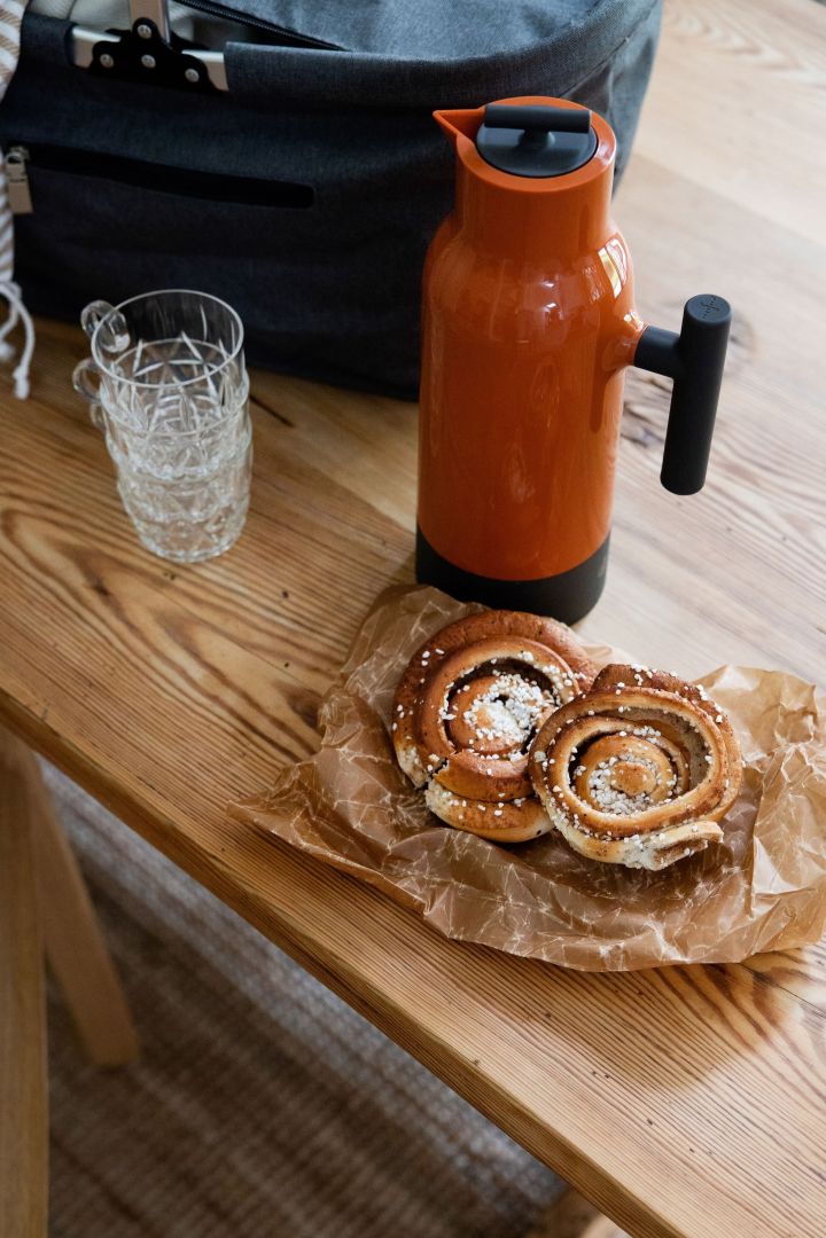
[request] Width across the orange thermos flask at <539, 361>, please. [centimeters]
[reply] 16 cm
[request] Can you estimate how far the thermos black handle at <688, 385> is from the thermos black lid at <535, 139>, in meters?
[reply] 0.15 m
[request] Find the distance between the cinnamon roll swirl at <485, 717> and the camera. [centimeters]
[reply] 108 cm
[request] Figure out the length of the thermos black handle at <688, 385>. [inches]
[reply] 4 in
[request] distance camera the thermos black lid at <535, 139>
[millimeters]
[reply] 990 mm
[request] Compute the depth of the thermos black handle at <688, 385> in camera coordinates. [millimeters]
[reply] 1018 mm
